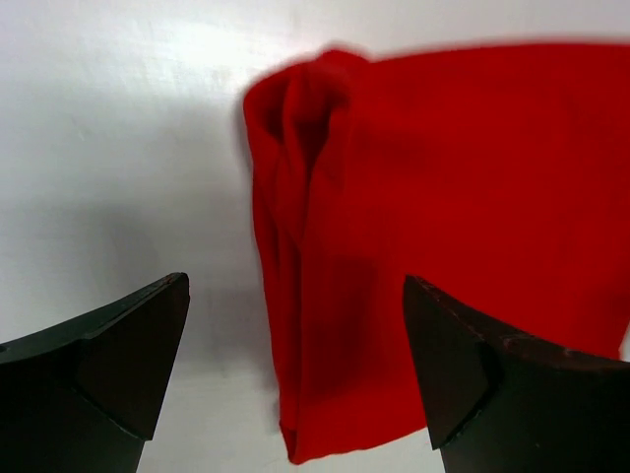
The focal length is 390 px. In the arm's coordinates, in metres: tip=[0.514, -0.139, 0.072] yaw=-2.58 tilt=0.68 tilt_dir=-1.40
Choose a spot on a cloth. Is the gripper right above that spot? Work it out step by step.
Cloth: at (469, 169)
Where the gripper would land: (276, 259)
Error right in the image ≈ 0.094 m
Error up in the image ≈ 0.039 m
Image right, in the arm's axes = (cos(yaw), sin(yaw)) = (cos(-2.58), sin(-2.58)) = (-0.846, -0.533)
Image up, in the arm's axes = (-sin(yaw), cos(yaw)) = (0.533, -0.846)
Move = error right · image right + error up · image up = 0.094 · (-0.846, -0.533) + 0.039 · (0.533, -0.846) = (-0.059, -0.083) m
Target = tip + move = (0.514, -0.139) + (-0.059, -0.083) = (0.455, -0.222) m
Distance to move = √((-0.059)² + (-0.083)²) = 0.102 m
Lined up (within 0.02 m)? 0.102 ≥ 0.02, so no
